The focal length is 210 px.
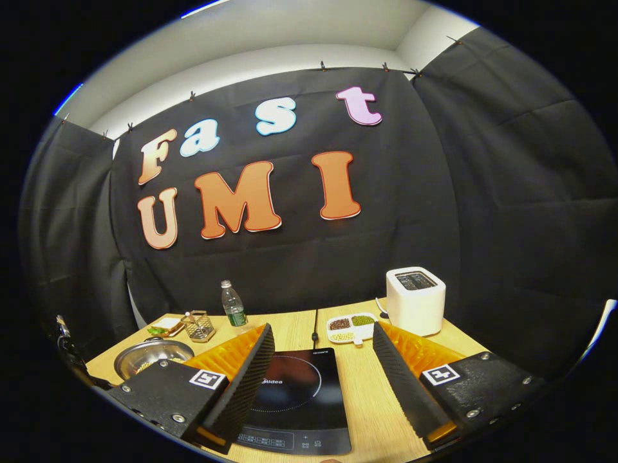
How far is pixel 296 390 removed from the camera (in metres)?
0.277

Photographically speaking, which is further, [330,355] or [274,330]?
[274,330]

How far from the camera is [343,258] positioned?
87.2 centimetres

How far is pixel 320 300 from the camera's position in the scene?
887mm

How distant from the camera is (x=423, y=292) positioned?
40.7 cm

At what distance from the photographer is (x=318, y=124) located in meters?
0.828

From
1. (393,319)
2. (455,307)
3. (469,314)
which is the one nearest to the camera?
(393,319)

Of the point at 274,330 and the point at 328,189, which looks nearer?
the point at 274,330

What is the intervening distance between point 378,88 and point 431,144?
45.6 centimetres

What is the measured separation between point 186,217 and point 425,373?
1.031 metres

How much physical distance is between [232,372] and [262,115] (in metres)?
1.062

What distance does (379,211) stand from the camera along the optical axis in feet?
2.796

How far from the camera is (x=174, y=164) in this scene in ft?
2.745

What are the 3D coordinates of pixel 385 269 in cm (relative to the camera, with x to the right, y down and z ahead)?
(34.6, 19.2, 86.6)

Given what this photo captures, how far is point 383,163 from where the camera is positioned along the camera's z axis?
0.836 m

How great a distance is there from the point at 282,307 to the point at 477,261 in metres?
0.949

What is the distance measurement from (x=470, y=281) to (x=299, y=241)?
0.851 m

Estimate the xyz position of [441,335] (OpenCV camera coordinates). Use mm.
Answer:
(355, 318, 402)

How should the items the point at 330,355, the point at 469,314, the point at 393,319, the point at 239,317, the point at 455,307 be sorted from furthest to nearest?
the point at 455,307 > the point at 469,314 > the point at 239,317 > the point at 393,319 > the point at 330,355

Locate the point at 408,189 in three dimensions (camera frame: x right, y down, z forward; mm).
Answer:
(448, -220, 837)

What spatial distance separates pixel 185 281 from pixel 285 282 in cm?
53.6

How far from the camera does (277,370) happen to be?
34.6 centimetres

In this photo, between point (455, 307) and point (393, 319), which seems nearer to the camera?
point (393, 319)
